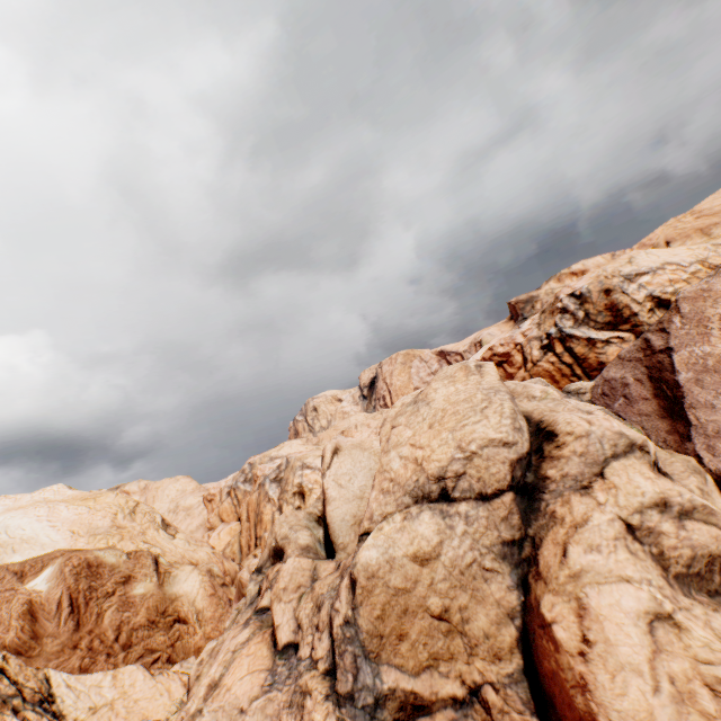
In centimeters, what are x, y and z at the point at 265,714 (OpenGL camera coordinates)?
(-132, -490, -499)

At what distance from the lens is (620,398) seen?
6.42m

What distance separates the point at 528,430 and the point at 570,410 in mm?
982

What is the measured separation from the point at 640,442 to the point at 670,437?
88.1 inches

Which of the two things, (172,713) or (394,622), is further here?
(172,713)

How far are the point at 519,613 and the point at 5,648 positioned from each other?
30559mm

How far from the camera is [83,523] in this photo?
1347 inches

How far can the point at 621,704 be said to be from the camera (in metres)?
2.85

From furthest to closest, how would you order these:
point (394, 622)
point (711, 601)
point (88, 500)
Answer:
point (88, 500) > point (394, 622) > point (711, 601)

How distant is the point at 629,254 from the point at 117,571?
2850 inches

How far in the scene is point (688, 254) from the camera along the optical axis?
1937 inches

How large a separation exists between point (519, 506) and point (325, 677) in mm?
3577

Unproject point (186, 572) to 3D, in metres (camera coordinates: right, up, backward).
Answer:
(-15.00, -18.30, -31.06)

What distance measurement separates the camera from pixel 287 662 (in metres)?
5.52

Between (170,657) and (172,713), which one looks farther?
(170,657)

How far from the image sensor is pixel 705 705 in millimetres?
2658

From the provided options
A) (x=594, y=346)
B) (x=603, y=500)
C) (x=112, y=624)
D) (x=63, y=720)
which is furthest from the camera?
(x=594, y=346)

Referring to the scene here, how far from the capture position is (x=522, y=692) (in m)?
3.85

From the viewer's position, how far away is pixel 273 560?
32.0ft

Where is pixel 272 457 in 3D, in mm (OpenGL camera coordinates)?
(-16359, -18026, -66688)

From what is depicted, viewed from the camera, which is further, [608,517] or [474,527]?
[474,527]

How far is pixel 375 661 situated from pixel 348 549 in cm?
268

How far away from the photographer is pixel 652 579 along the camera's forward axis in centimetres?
321
